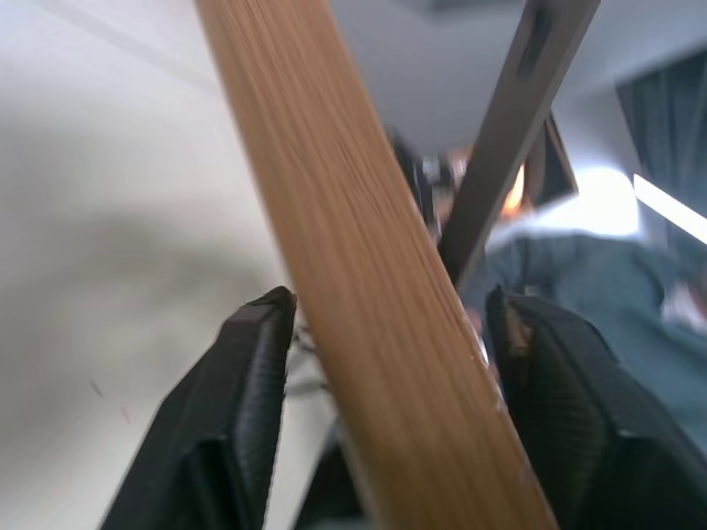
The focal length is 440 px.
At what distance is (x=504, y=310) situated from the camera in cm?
9.3

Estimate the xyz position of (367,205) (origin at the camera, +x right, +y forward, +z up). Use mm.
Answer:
(3, 98, 14)

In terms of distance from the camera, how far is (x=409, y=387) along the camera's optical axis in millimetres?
81

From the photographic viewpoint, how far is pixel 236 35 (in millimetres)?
113

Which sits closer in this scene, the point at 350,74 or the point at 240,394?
the point at 240,394

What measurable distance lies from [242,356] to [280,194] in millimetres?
43

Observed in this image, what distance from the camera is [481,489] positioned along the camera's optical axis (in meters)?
0.072

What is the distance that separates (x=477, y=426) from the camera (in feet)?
0.248

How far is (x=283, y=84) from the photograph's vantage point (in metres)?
0.109

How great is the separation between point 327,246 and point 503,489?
57 mm

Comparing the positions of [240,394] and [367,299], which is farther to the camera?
[367,299]

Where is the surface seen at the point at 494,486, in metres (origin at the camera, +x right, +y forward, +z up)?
(0.024, 0.072, -0.037)

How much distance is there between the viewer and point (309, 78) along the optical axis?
0.110 m

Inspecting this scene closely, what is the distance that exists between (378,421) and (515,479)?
0.082ft

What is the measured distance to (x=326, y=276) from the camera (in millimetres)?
93

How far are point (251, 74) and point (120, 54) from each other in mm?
320

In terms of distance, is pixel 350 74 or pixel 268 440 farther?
pixel 350 74

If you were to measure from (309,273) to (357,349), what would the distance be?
0.020 m

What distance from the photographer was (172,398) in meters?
0.068

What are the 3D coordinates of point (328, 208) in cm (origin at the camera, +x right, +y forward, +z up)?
(-0.6, 9.8, 1.3)

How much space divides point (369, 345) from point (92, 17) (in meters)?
0.386
